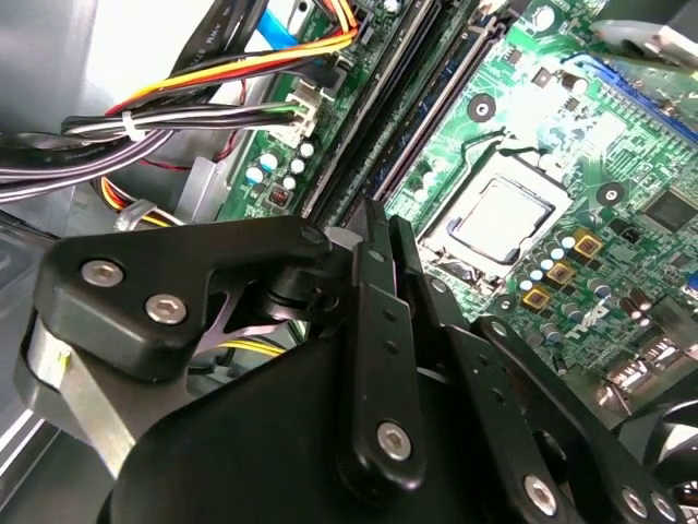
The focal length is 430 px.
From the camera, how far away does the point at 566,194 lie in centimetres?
19.6

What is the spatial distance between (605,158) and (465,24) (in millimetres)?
89

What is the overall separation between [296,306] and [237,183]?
4.71 inches

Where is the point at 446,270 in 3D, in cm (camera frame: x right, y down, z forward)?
(5.2, 0.6, 22.5)

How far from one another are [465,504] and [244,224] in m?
0.073

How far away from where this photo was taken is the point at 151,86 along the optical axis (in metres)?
0.138

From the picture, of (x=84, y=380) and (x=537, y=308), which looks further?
(x=537, y=308)

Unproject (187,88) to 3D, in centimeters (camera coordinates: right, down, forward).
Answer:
(-5.2, -5.5, 13.8)

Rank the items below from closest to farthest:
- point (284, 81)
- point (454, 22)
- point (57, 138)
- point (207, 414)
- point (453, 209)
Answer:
point (207, 414) → point (57, 138) → point (454, 22) → point (284, 81) → point (453, 209)

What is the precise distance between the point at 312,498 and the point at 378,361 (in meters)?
0.026

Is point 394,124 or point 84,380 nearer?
point 84,380

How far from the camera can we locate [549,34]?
16.9 cm

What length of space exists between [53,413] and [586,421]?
0.355 ft

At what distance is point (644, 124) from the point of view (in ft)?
0.604

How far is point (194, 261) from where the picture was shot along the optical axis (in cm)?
8.4

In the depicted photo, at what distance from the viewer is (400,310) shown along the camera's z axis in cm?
9.8

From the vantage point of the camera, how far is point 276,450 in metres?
0.061

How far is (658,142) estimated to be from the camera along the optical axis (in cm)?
18.7

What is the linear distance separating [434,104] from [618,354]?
185 millimetres

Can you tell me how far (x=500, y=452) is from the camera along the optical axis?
6.9 cm

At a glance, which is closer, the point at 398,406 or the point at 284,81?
the point at 398,406

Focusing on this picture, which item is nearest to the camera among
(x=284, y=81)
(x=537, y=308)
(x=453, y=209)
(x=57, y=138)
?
(x=57, y=138)

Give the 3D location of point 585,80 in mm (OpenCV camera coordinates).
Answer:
(93, -70, 167)
